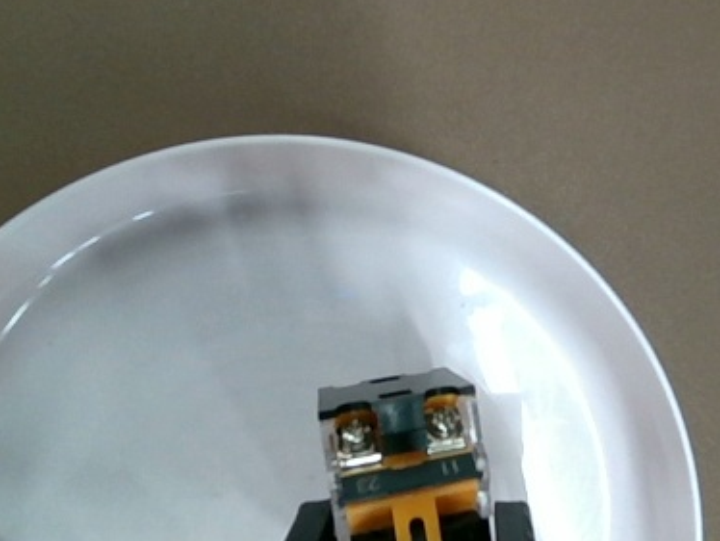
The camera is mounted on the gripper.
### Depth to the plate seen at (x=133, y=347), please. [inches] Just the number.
6.8

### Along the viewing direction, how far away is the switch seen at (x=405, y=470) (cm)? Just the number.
13.6

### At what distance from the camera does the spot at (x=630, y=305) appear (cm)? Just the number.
17.6

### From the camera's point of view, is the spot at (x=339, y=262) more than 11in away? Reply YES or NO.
NO

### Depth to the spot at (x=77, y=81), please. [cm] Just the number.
17.8

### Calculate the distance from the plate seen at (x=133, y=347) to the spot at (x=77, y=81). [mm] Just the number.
61

